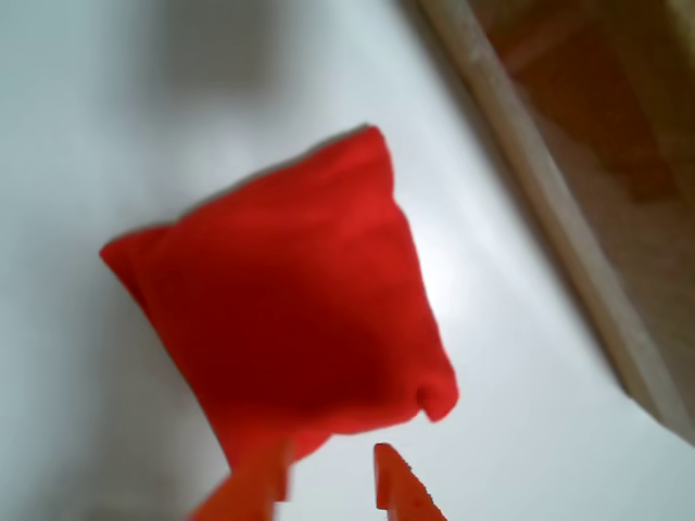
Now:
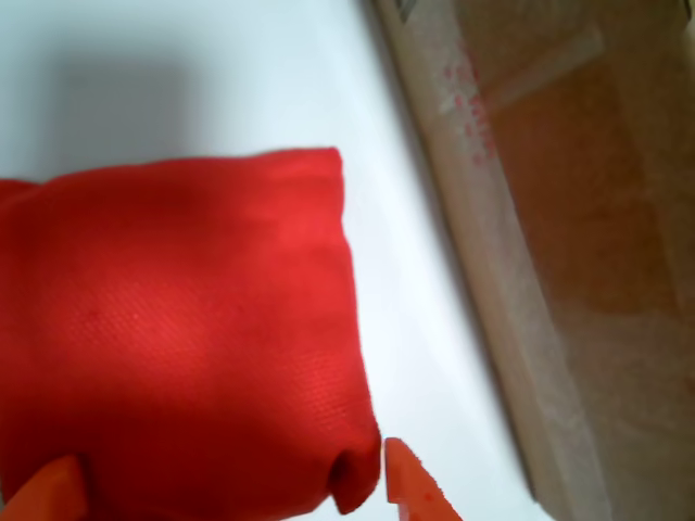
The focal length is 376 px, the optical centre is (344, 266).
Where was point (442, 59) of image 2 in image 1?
[461, 13]
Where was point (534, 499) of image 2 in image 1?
[626, 393]
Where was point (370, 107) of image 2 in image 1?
[407, 64]
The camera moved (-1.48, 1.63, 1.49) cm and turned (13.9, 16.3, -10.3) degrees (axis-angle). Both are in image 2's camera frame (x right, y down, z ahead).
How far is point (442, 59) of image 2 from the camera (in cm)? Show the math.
Same point in image 1: (461, 13)
Lens distortion: small
Without the rotation = (461, 13) rotated by (-13.9, -16.3, 10.3) degrees = (373, 150)
Parallax in y = 150 - 59 = 91 px
Pixels from centre = 150 - 266 = -116 px
Depth = (focal length * move down - pixels from centre * move ahead) / parallax = (376 * 1.63 - (-116) * 1.49) / 91 = (612.88 - (-172.84)) / 91 = 785.72 / 91 = 8.6 cm
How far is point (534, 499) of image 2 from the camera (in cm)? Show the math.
Same point in image 1: (626, 393)
Lens distortion: small
Without the rotation = (626, 393) rotated by (-13.9, -16.3, 10.3) degrees = (476, 517)
Parallax in x = 476 - 534 = -58 px
Pixels from centre = 476 - 344 = 132 px
Depth = (focal length * move right - pixels from centre * move ahead) / parallax = (376 * (-1.48) - 132 * 1.49) / (-58) = (-556.48 - 196.68) / (-58) = -753.16 / (-58) = 13.0 cm
